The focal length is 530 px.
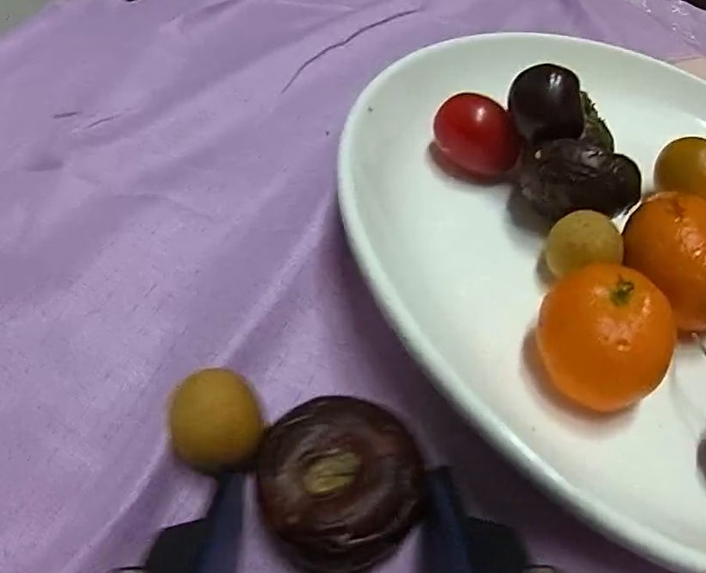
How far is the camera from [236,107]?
0.762ft

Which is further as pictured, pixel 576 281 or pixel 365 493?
pixel 576 281

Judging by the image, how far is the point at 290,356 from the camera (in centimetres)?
14.6

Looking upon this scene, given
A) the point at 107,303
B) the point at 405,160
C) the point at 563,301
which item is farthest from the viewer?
the point at 405,160

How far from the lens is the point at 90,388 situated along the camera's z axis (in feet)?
0.444

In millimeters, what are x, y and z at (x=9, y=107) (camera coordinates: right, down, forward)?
(-206, -116, 262)

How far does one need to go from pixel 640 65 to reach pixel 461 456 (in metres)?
0.229

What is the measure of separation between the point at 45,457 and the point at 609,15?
49.5 centimetres

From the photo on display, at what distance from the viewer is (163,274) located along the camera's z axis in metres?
0.164

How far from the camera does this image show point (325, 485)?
4.13 inches

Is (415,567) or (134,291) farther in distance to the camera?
(134,291)

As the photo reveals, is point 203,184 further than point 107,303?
Yes

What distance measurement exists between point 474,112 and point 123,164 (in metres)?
0.141

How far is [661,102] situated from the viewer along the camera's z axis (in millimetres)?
230

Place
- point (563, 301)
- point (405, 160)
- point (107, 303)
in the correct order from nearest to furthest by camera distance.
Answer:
point (563, 301) → point (107, 303) → point (405, 160)

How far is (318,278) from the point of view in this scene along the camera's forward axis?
16.4 centimetres

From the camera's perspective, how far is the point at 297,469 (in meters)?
0.108

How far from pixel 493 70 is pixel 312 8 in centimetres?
18.0

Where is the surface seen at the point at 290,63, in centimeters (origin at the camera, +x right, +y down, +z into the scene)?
(-3.2, -11.9, 26.3)

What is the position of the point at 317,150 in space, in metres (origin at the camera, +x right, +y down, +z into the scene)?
(-0.014, -0.055, 0.210)

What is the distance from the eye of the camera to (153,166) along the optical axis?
20.3 cm

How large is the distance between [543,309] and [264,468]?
7.9 cm

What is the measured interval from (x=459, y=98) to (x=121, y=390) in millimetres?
147
